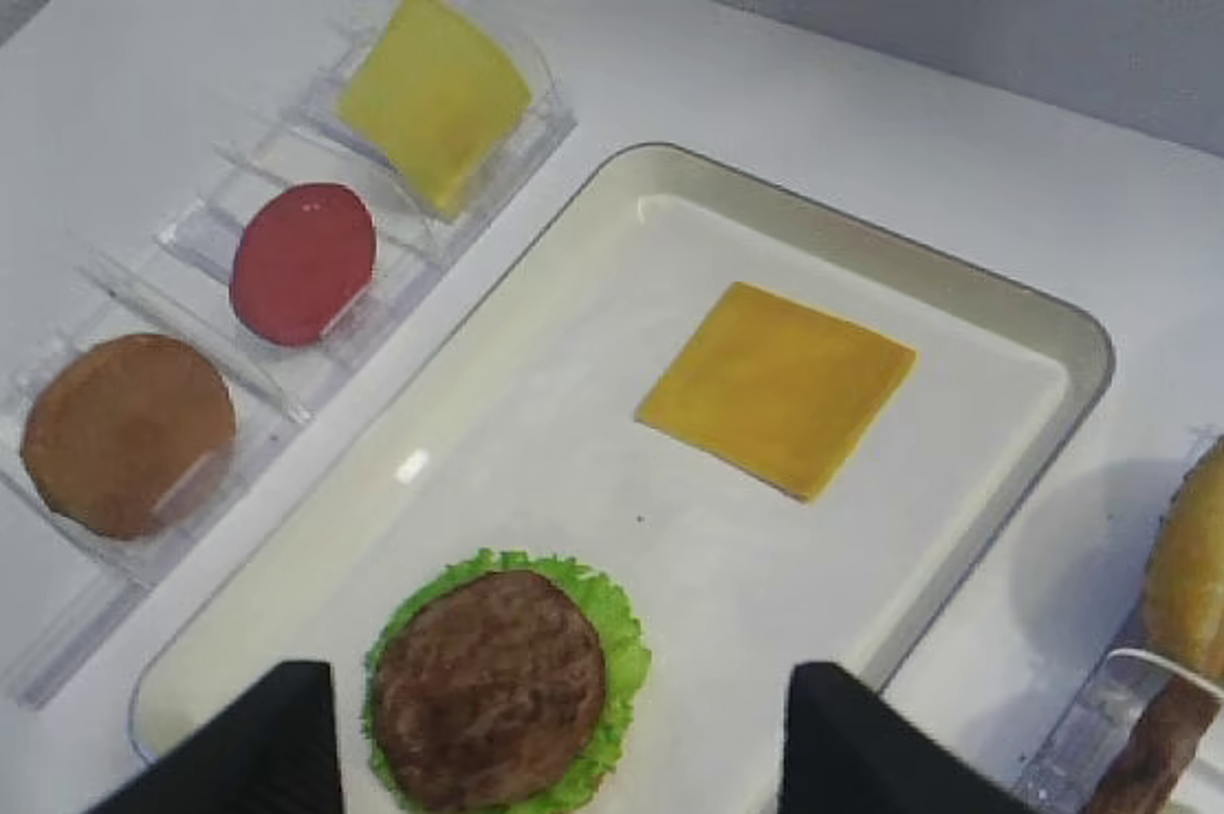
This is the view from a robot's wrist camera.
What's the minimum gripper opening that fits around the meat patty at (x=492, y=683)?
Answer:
8.9 centimetres
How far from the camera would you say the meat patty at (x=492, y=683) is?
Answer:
39.9 centimetres
